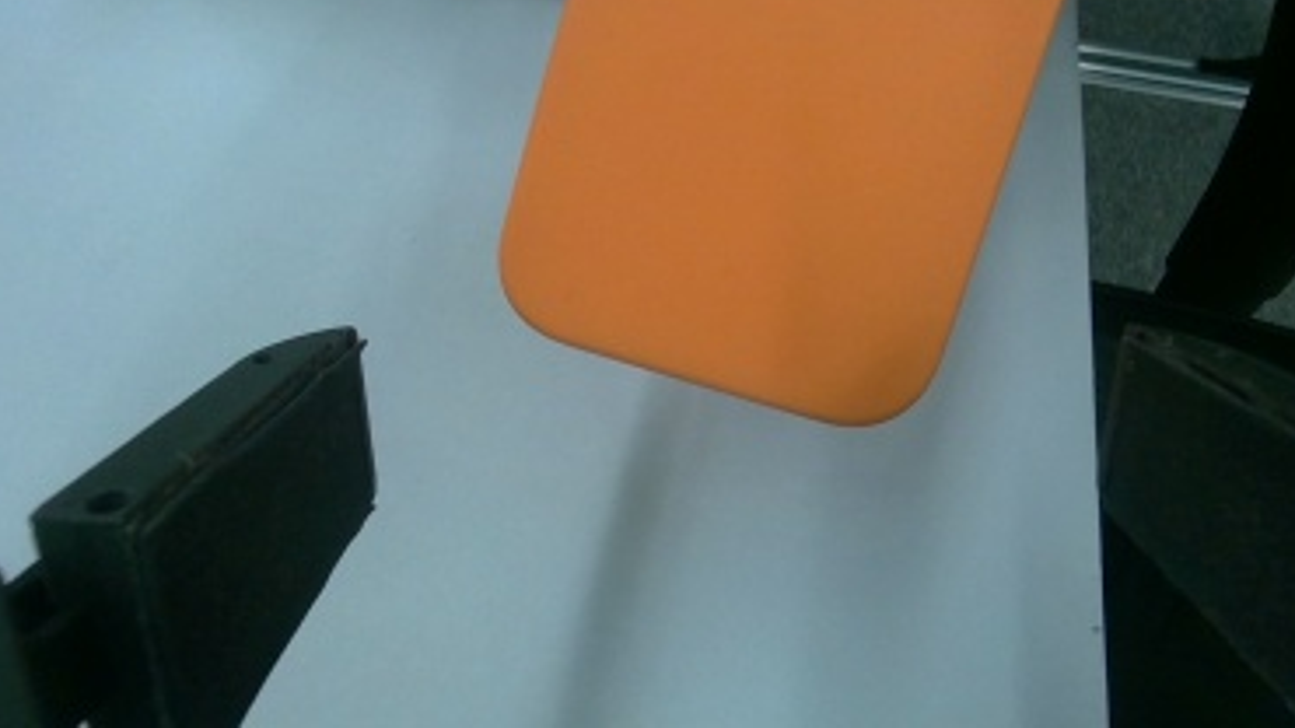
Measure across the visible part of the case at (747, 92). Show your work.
Physical span: about 7.4 cm
Endpoints: (557, 36), (1004, 168)
Span in pixels = sqrt((1004 - 557)^2 + (168 - 36)^2) = 466 px
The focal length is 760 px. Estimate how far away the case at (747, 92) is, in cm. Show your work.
Depth = focal length * physical span / span in pixels = 760 * 7.4 / 466 = 12.1 cm
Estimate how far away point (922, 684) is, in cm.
16.6
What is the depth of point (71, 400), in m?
0.21
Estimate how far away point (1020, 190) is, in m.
0.23
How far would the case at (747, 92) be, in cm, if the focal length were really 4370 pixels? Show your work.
Depth = focal length * physical span / span in pixels = 4370 * 7.4 / 466 = 69.4 cm
